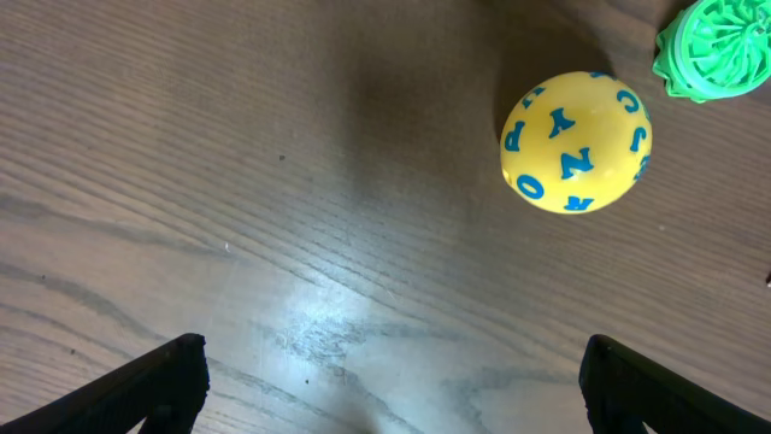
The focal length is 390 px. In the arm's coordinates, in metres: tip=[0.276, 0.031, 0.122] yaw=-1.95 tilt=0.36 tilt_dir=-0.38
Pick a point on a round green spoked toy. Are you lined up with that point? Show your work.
Round green spoked toy: pixel (713, 59)
Going straight down, the gripper lands at: (386, 254)
Offset right in the image: about 0.162 m
Offset up in the image: about 0.104 m
Image right, in the arm's axes = (cos(yaw), sin(yaw)) = (cos(-1.95), sin(-1.95)) = (-0.370, -0.929)
Image up, in the arm's axes = (-sin(yaw), cos(yaw)) = (0.929, -0.370)
Move = offset right * image right + offset up * image up = 0.162 * (-0.370, -0.929) + 0.104 * (0.929, -0.370) = (0.037, -0.189) m
Target = tip + move = (0.276, 0.031) + (0.037, -0.189) = (0.313, -0.158) m
Length of the move = sqrt(0.037^2 + (-0.189)^2) = 0.193 m
Lined up (within 0.02 m)? 0.193 >= 0.02, so no
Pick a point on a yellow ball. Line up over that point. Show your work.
Yellow ball: pixel (576, 136)
Going straight down, the gripper lands at: (386, 254)
Offset right in the image: about 0.078 m
Offset up in the image: about 0.061 m
Image right, in the arm's axes = (cos(yaw), sin(yaw)) = (cos(-1.95), sin(-1.95)) = (-0.370, -0.929)
Image up, in the arm's axes = (-sin(yaw), cos(yaw)) = (0.929, -0.370)
Move = offset right * image right + offset up * image up = 0.078 * (-0.370, -0.929) + 0.061 * (0.929, -0.370) = (0.028, -0.095) m
Target = tip + move = (0.276, 0.031) + (0.028, -0.095) = (0.304, -0.064) m
Length of the move = sqrt(0.028^2 + (-0.095)^2) = 0.099 m
Already lined up (within 0.02 m)? 0.099 >= 0.02, so no
